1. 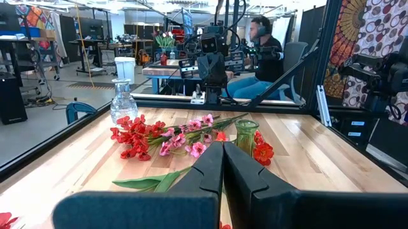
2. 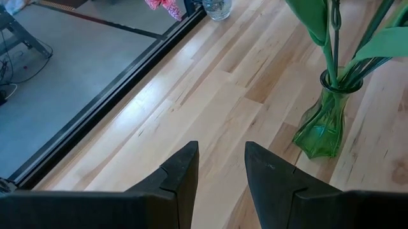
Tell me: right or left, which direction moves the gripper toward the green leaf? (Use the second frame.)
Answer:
right
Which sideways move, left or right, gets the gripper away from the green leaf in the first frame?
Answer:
right
